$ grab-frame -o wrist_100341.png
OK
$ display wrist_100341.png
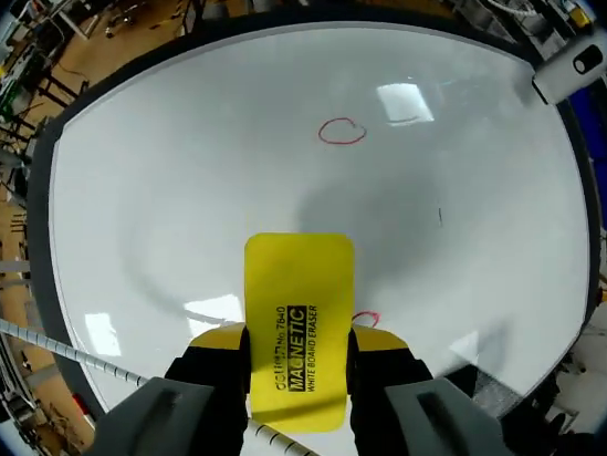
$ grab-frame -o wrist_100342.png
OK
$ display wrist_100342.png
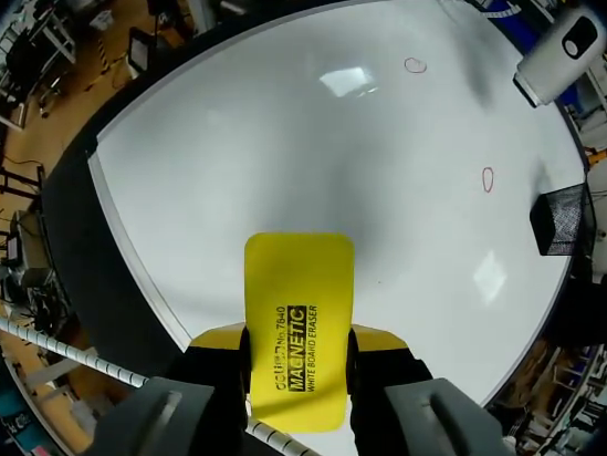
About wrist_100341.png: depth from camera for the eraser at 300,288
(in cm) 9.2cm.
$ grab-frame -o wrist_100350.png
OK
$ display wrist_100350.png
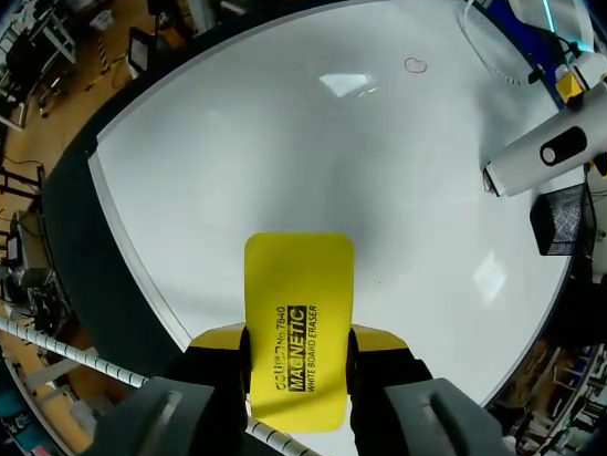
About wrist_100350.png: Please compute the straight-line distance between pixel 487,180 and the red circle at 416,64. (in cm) 16.3cm.
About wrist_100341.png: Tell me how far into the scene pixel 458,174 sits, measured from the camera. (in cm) 18.0cm.
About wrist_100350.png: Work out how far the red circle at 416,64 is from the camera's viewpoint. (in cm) 21.2cm.
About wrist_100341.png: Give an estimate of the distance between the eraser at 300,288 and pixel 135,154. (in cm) 20.8cm.
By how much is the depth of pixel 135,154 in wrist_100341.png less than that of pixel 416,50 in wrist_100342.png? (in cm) 3.8cm.
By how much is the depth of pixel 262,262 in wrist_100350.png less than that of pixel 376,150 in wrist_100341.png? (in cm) 8.6cm.
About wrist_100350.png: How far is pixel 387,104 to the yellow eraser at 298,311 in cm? 21.3cm.
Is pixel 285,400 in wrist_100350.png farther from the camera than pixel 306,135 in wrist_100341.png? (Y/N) N.
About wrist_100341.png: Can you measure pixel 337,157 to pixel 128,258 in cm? 20.8cm.
